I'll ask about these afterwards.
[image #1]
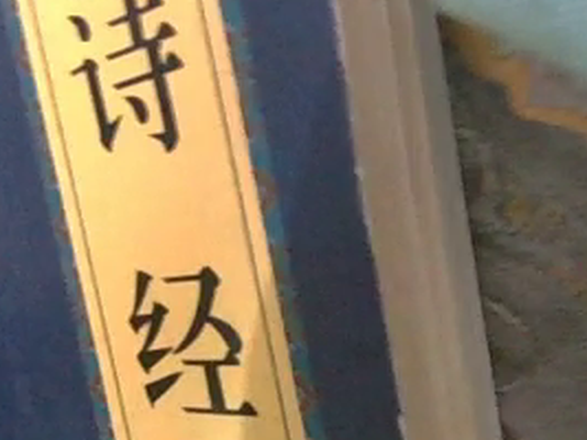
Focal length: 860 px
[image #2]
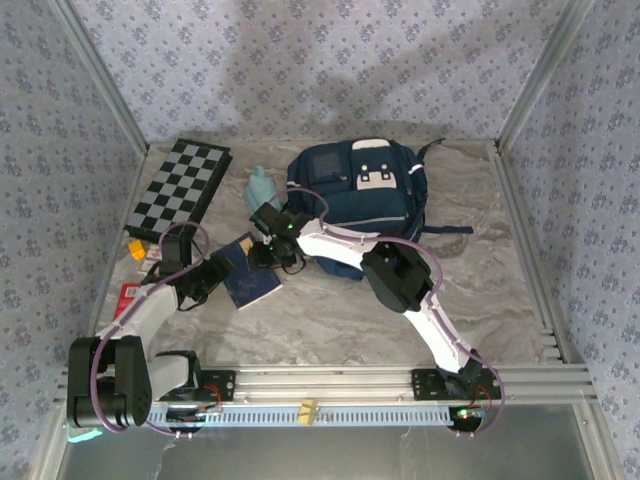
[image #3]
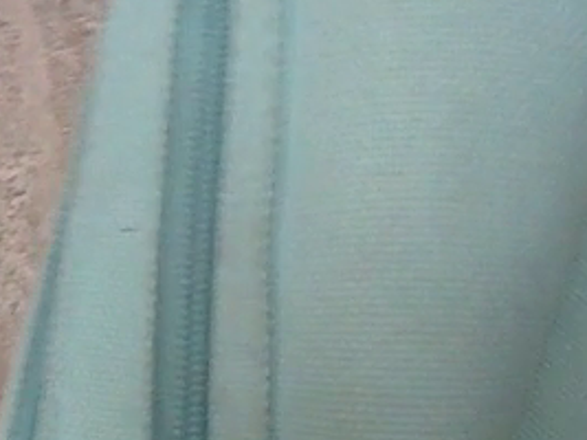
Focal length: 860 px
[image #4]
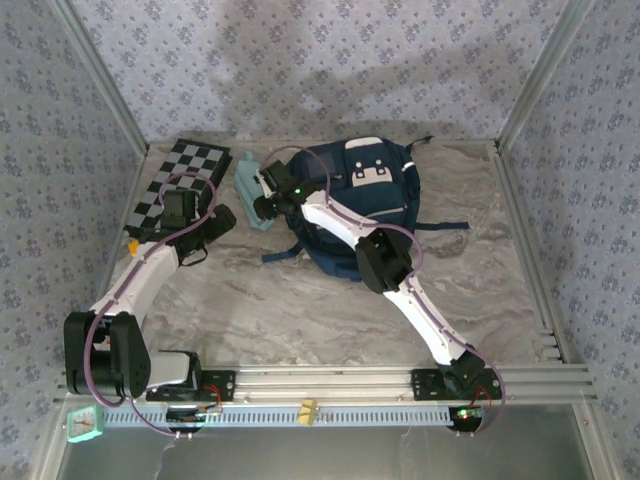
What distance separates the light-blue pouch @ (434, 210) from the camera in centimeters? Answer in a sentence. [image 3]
The estimated depth of the light-blue pouch @ (434, 210) from the camera is 8.3 centimeters.
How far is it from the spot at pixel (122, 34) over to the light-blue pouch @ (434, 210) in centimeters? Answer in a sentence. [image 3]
From the spot at pixel (122, 34) to the light-blue pouch @ (434, 210) it is 4.9 centimeters.
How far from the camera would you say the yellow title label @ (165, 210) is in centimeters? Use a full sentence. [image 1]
The distance from the camera to the yellow title label @ (165, 210) comes out to 8.9 centimeters.
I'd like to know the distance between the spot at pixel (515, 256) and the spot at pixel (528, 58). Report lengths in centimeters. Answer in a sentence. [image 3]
Between the spot at pixel (515, 256) and the spot at pixel (528, 58), the distance is 1.9 centimeters.
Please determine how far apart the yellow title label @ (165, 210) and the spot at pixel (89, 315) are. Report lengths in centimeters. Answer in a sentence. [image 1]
Taking depth into account, the yellow title label @ (165, 210) and the spot at pixel (89, 315) are 1.8 centimeters apart.
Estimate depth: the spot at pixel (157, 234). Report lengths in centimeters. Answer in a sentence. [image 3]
The range from the camera to the spot at pixel (157, 234) is 10.0 centimeters.
